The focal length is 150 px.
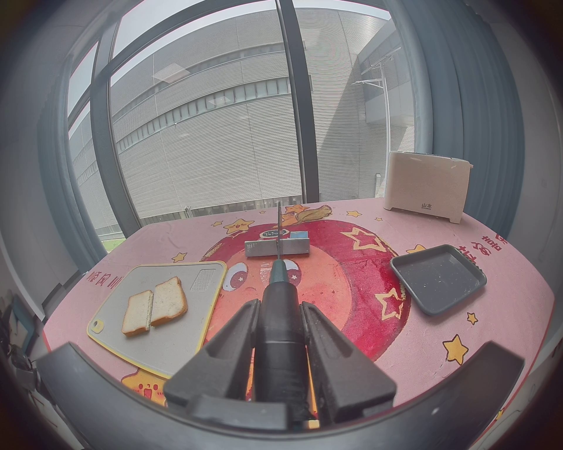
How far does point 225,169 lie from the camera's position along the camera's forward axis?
84.8 cm

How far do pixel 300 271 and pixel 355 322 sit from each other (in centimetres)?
10.8

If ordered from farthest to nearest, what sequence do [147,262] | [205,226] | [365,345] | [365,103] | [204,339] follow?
1. [365,103]
2. [205,226]
3. [147,262]
4. [204,339]
5. [365,345]

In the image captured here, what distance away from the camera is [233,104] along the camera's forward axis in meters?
0.667

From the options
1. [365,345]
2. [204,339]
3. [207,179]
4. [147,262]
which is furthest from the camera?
[207,179]

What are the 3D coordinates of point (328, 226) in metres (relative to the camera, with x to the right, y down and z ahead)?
(0.107, 0.004, 0.338)

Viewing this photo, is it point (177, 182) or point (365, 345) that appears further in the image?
point (177, 182)

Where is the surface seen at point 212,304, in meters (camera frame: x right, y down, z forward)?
(-0.092, 0.107, 0.181)

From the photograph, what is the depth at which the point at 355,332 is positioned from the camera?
13.1cm

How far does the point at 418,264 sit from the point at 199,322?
0.323m

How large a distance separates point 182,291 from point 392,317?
279mm

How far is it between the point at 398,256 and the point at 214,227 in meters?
0.430

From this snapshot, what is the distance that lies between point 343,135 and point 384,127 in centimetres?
26.6

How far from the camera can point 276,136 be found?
755mm

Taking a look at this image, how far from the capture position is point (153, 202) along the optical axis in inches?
37.71

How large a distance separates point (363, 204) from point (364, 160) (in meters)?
0.519

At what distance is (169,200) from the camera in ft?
3.119

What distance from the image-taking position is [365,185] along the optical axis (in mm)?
844

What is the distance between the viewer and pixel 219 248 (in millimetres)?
311

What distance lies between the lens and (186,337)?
13.8cm

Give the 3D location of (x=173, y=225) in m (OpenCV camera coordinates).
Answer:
(-0.383, 0.001, 0.475)

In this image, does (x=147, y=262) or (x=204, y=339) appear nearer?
(x=204, y=339)
